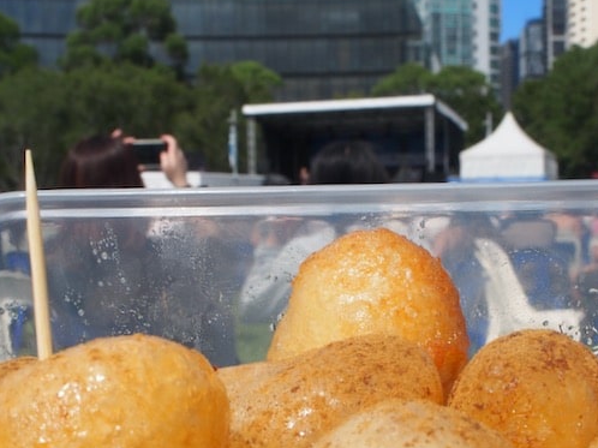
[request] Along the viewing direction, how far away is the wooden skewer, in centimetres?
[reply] Around 21.3 centimetres
